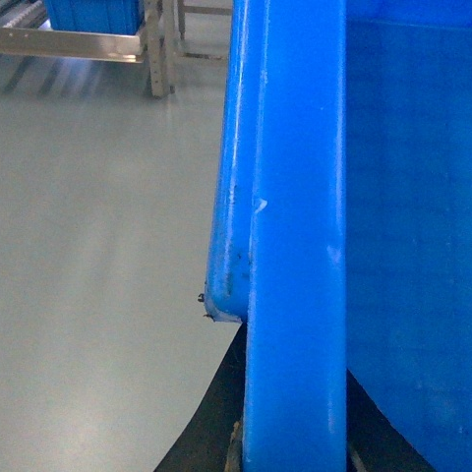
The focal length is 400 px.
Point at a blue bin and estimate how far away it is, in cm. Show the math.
Pixel: (113, 17)
Opposite edges: (49, 17), (142, 17)
Size in pixels = 142 - 49 = 93 px
Actual size: about 32.7 cm
Distance = focal length * actual size / size in pixels = 400 * 32.7 / 93 = 140.6 cm
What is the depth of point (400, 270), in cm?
22.7
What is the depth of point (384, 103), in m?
0.25
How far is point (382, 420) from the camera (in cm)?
6.9
